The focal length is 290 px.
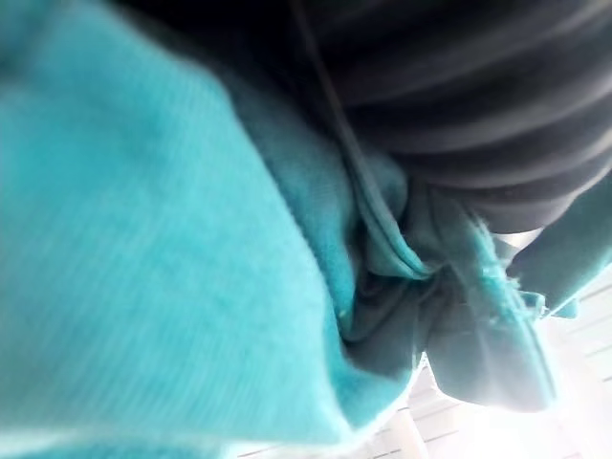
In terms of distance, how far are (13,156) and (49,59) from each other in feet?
0.053

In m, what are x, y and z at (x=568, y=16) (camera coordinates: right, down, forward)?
(0.037, -0.032, 0.041)

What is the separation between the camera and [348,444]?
6.5cm

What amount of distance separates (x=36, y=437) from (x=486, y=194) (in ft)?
0.307

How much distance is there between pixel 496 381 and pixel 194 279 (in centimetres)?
8.6

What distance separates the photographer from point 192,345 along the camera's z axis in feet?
0.158

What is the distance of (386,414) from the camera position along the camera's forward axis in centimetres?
6.8

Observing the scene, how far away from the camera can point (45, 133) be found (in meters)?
0.039

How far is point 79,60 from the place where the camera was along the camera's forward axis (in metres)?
0.043

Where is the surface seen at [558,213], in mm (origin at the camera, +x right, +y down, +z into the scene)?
(63, -6, 74)

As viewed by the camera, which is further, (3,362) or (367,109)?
(367,109)

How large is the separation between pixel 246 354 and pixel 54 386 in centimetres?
2.7

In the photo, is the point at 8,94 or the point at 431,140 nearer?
the point at 8,94

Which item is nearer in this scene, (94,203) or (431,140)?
(94,203)

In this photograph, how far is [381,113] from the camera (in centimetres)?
6.2

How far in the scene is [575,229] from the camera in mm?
101

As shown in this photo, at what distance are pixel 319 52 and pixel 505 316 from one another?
0.077 metres

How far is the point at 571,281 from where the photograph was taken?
10.3cm

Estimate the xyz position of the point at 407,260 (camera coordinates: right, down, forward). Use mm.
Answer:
(24, 6, 73)

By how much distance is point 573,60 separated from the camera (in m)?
0.047
